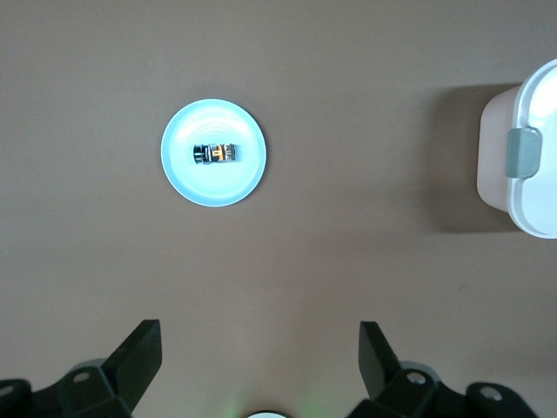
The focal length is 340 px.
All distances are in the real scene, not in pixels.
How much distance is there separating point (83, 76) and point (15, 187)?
24.9 cm

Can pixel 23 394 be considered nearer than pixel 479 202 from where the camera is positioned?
Yes

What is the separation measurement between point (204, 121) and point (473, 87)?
0.47 metres

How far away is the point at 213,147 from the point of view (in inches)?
22.56

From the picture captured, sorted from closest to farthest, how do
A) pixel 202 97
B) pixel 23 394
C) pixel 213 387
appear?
pixel 23 394 < pixel 202 97 < pixel 213 387

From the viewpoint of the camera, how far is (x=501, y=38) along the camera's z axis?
55.6 cm

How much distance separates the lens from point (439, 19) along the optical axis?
0.55 metres

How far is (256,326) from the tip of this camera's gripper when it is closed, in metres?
0.53

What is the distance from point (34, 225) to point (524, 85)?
83.8cm

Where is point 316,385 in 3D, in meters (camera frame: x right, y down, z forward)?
(0.071, 0.352, 0.684)

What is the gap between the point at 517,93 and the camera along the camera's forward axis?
44.5cm

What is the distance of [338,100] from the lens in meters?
0.58

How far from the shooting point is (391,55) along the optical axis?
56.6 cm

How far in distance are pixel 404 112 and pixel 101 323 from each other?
0.70m

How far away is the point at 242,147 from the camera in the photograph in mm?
597

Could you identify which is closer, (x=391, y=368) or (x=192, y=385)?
(x=391, y=368)

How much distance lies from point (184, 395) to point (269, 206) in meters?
0.44

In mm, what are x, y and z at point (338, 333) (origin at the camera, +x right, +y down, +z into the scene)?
(112, 236, 661)

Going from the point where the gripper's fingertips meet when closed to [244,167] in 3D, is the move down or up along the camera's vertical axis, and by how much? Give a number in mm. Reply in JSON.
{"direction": "up", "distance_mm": 143}

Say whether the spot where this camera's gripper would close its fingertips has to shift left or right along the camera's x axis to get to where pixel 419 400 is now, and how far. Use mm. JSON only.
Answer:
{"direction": "right", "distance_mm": 49}

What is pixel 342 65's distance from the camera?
572 mm

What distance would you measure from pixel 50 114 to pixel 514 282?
911 millimetres

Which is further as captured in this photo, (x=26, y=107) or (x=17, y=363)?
(x=17, y=363)

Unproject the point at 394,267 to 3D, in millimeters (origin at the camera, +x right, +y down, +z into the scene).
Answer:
(213, 103, 633)

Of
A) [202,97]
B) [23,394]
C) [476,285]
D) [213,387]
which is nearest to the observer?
[23,394]

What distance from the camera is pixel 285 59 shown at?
0.57 metres

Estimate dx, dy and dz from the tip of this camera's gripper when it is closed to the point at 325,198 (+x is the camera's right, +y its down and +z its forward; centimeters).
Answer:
(9.1, -8.7, 45.0)
